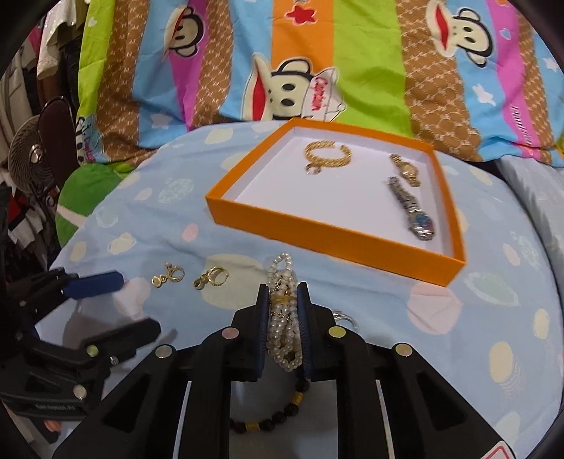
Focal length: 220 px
what is the distance from camera to the striped cartoon monkey blanket at 300,63 minus the distance to the orange tray at 318,230
=> My estimate is 19.9 centimetres.
distance camera the spot at 443,311
=> Estimated at 11.9 centimetres.
Check whether the distance from the camera to the silver watch at 412,208 exceeds 11 centimetres. True or false?
=> true
What is the Euclidean distance between the spot at 148,345 and the striped cartoon monkey blanket at 300,63?
=> approx 51.0 centimetres
From this vantage point, how far off is the spot at 429,107?
=> 30.0 centimetres from the camera.
Is distance camera to the small gold watch at 405,168 smaller than 11 centimetres? True or false?
=> false
quick q: the spot at 239,220 farther from cam than the spot at 148,345? True or false?
=> true
